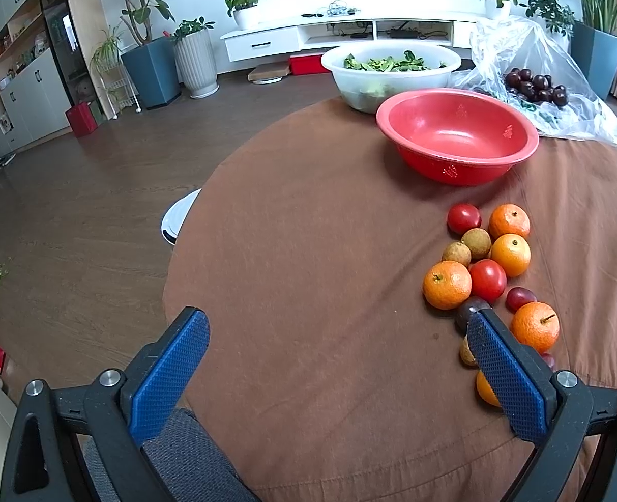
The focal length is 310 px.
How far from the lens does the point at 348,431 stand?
18.3 centimetres

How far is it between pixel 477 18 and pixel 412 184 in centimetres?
195.5

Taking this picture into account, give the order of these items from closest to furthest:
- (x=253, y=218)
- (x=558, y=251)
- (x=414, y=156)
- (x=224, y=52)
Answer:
(x=558, y=251) < (x=414, y=156) < (x=253, y=218) < (x=224, y=52)

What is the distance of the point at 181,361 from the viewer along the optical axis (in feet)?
0.30

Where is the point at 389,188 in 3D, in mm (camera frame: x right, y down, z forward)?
(89, -69, 332)

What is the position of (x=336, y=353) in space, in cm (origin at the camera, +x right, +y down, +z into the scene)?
(1.9, 7.6, 22.2)

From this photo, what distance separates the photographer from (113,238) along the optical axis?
115.8 cm

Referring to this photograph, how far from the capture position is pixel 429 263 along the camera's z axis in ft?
0.85

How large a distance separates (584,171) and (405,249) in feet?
1.01

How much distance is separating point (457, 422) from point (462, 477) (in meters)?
0.04

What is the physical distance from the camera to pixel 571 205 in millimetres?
264

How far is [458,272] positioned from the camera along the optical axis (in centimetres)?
21.2

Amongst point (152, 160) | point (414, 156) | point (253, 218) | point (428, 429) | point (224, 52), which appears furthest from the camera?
point (224, 52)

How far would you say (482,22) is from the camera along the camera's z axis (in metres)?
0.34

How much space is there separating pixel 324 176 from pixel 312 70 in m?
1.94

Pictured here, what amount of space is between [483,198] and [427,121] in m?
0.15

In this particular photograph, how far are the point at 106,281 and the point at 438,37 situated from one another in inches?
89.09

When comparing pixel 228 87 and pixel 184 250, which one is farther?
pixel 228 87

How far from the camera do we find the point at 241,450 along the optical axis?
0.18 metres

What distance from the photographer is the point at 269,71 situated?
77.36 inches

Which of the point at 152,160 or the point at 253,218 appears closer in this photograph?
the point at 253,218

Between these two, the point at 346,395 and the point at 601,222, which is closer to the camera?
the point at 346,395

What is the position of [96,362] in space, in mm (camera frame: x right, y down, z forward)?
(-676, 365, 785)
